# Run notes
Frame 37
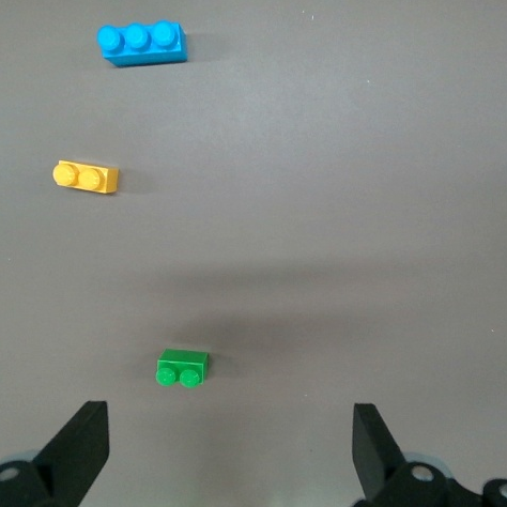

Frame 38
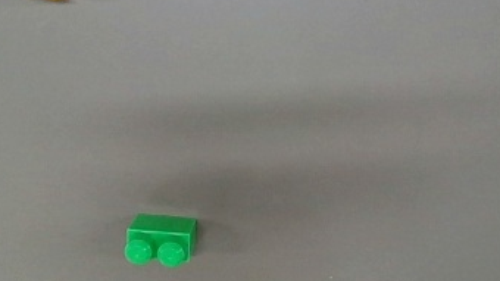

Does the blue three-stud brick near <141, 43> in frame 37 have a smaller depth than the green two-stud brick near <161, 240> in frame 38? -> Yes
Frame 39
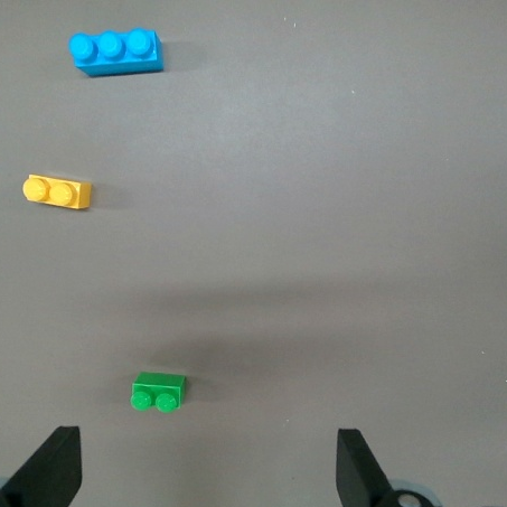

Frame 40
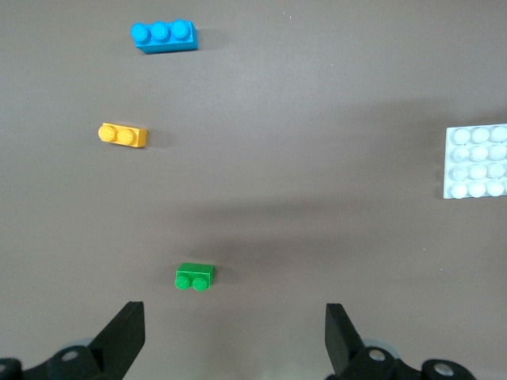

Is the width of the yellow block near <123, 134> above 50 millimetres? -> No
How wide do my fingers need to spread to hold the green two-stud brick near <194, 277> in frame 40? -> Approx. 47 millimetres
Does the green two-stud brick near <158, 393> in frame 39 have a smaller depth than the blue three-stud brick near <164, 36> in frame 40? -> No
